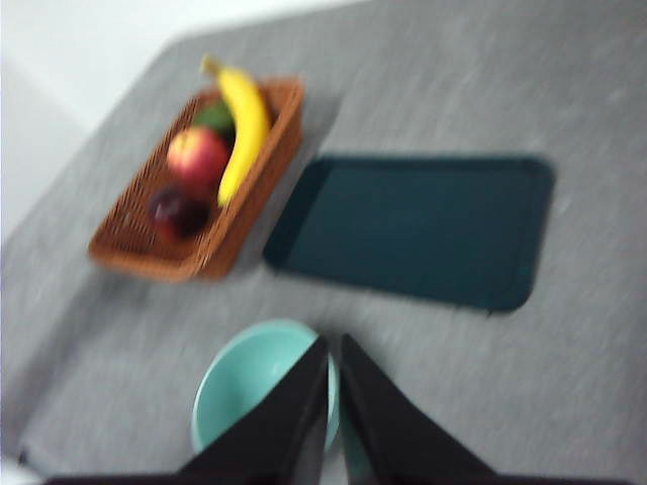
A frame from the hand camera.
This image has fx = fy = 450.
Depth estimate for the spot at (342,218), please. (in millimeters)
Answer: 476
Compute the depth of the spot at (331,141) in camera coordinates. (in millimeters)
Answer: 555
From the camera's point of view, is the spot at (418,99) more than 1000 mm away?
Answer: nope
